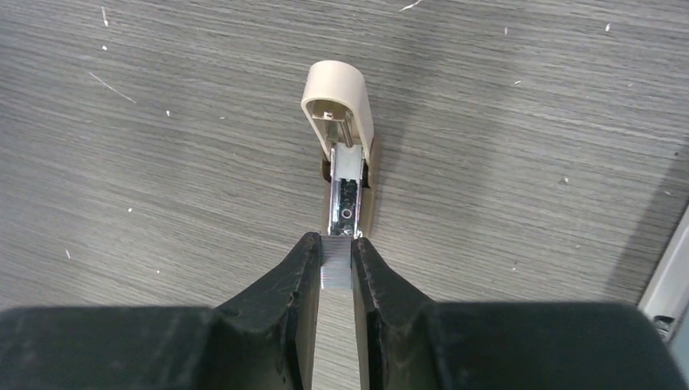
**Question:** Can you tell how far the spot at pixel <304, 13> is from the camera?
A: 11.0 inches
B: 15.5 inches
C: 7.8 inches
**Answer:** C

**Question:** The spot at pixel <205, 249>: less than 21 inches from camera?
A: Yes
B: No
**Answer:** A

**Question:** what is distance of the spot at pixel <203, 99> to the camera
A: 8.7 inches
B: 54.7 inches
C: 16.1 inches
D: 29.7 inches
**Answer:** A

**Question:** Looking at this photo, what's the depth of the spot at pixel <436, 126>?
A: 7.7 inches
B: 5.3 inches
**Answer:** A

